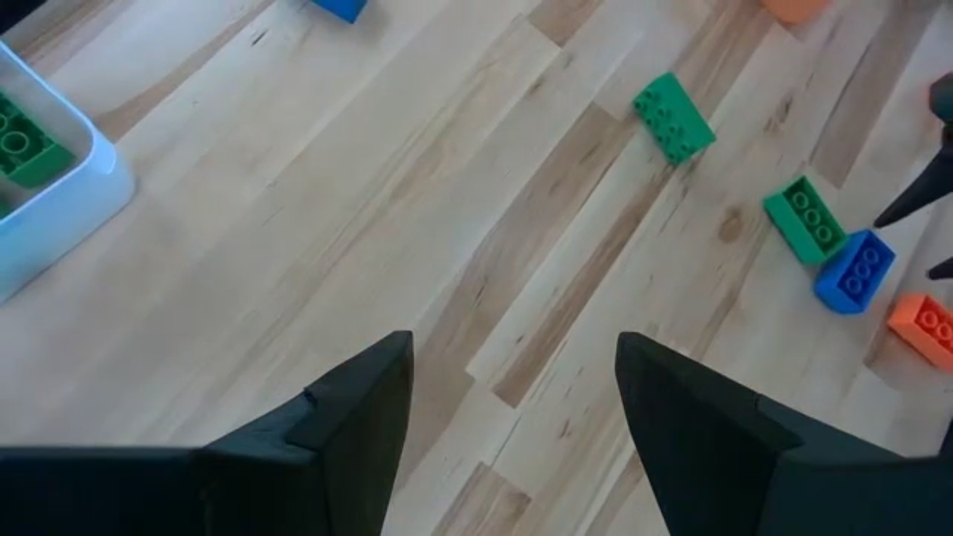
(1) Suppose the gripper grabbed at its current spot and missed the green brick @ <34, 157>; from the camera's view, was the miss to the left or right of the green brick @ <34, 157>?
Solution: right
(2) If the green brick @ <34, 157> shifted slightly right in the frame, would the horizontal distance between the green brick @ <34, 157> and the green block @ <663, 103> shrink?
Solution: yes
(3) If the blue block @ <855, 270> were nudged slightly to the right in the image, would the gap between it and the green block @ <663, 103> in the photo shrink?
Solution: no
(4) Plotting raw top-origin pixel (x, y) centers on a standard y-up chart, which point sits nearer the chart's top, the green block @ <663, 103> or the blue block @ <855, 270>?
Solution: the blue block
